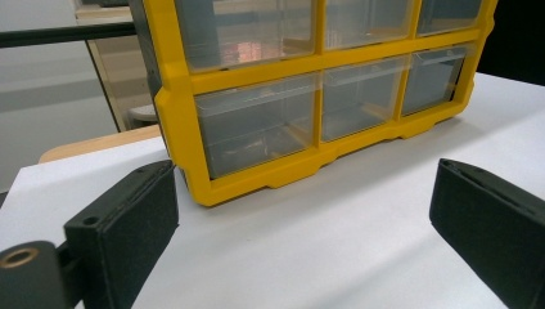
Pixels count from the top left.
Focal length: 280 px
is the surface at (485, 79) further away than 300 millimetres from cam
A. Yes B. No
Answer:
A.
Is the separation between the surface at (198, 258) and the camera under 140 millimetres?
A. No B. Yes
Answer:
A.
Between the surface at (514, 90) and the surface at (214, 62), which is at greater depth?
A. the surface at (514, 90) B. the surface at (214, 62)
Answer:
A.
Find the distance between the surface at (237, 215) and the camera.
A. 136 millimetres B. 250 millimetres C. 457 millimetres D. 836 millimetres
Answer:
B.
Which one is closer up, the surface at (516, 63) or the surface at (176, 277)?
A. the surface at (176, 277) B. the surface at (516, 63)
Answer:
A.
